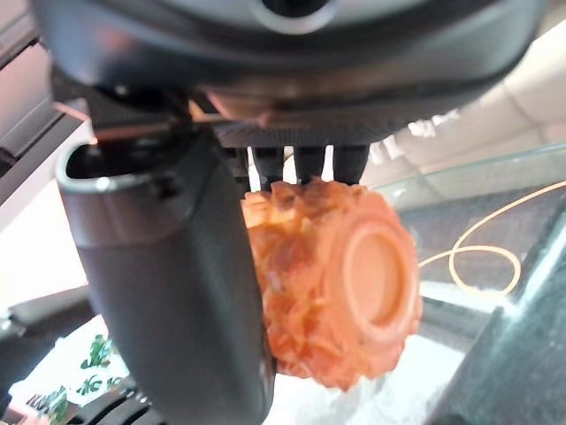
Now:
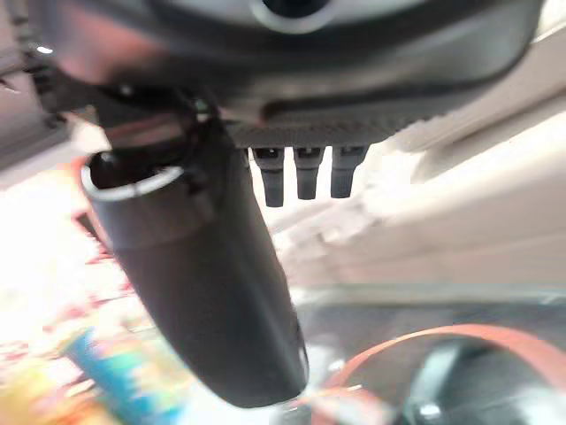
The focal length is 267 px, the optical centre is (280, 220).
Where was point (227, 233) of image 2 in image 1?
on the gripper
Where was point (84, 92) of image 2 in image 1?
on the gripper
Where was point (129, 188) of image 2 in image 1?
moved
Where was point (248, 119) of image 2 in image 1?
on the gripper
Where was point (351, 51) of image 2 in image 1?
on the gripper
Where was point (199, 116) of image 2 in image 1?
on the gripper
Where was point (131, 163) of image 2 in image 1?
on the gripper
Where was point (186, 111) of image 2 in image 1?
on the gripper
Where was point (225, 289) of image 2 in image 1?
on the gripper
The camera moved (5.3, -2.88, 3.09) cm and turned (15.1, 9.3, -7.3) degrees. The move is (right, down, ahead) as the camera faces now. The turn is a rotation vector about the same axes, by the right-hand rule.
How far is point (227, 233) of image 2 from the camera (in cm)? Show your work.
In image 1: it moves with the camera, so can't triangulate
Depth by eye ≈ 6.4 cm
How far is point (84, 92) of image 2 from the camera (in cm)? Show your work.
In image 1: it moves with the camera, so can't triangulate
Depth by eye ≈ 5.0 cm
